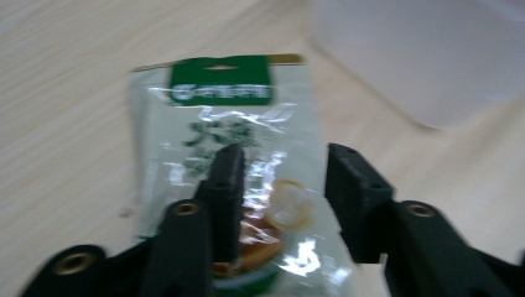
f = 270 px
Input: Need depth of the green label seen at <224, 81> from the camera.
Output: roughly 19.8 cm
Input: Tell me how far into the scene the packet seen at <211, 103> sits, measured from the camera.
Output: roughly 19.0 cm
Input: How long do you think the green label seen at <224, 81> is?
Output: roughly 7.3 cm
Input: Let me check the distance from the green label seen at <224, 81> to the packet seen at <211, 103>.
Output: roughly 2.1 cm
